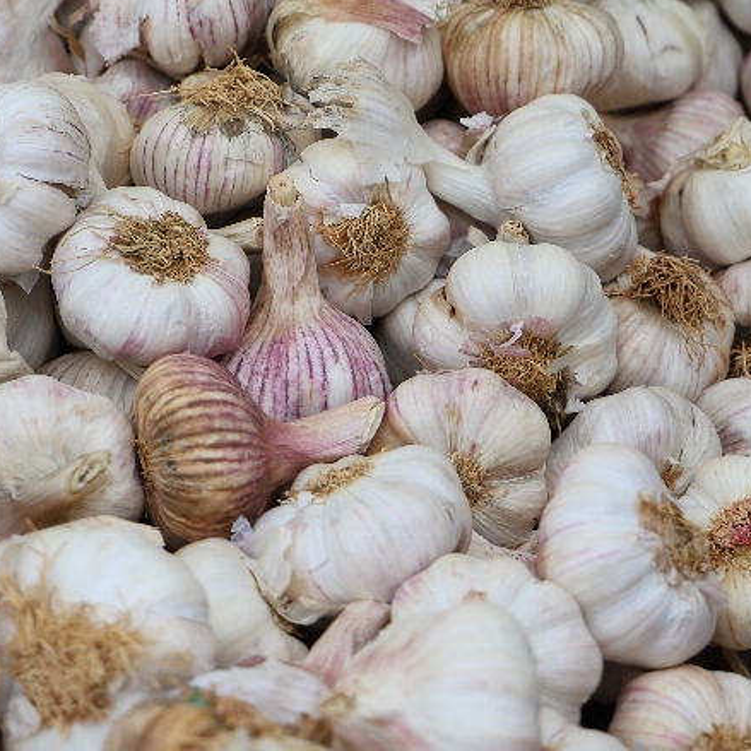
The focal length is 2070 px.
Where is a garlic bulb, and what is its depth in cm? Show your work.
Location: (226, 445)
Endpoints: (139, 452), (373, 435)
Span in pixels = √((373 - 139)² + (452 - 435)²) = 235 px
Real span ≈ 6.8 cm
Depth = focal length · real span / span in pixels = 2070 · 6.8 / 235 = 59.9 cm
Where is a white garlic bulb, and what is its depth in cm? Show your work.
Location: (358, 531)
Endpoints: (260, 575), (459, 483)
Span in pixels = √((459 - 260)² + (575 - 483)²) = 219 px
Real span ≈ 6.1 cm
Depth = focal length · real span / span in pixels = 2070 · 6.1 / 219 = 57.7 cm
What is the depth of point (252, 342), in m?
0.65
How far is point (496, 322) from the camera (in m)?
0.65
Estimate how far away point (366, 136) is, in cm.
67.0
